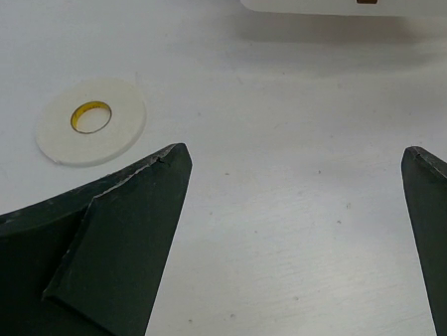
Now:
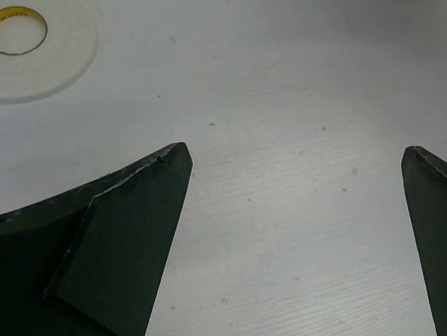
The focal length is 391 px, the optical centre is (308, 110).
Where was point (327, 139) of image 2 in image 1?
[323, 180]
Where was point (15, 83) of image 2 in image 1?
[87, 152]
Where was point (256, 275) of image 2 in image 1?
[260, 295]
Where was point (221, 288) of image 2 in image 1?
[229, 306]
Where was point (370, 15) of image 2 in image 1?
[359, 80]
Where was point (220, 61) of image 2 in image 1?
[234, 126]
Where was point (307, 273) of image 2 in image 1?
[306, 294]
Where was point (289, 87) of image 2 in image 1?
[290, 142]
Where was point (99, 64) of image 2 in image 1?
[145, 135]
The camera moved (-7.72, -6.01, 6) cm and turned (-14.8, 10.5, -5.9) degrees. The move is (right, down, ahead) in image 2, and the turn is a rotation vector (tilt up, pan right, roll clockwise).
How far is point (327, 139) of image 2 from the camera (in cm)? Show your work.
In image 1: (323, 180)
Lens distortion: small
Corrected for the turn = (323, 180) rotated by (14.8, -10.5, 5.9) degrees = (249, 76)
Disparity in x = 249 - 327 = -78 px
Pixels from centre = 249 - 308 = -59 px
Depth = (focal length * move right - pixels from centre * move ahead) / disparity = (391 * (-7.72) - (-59) * 6) / (-78) = (-3018.52 - (-354)) / (-78) = -2664.52 / (-78) = 34.2 cm
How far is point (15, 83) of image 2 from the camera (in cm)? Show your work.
In image 1: (87, 152)
Lens distortion: too large to triangulate
Depth: about 28.1 cm
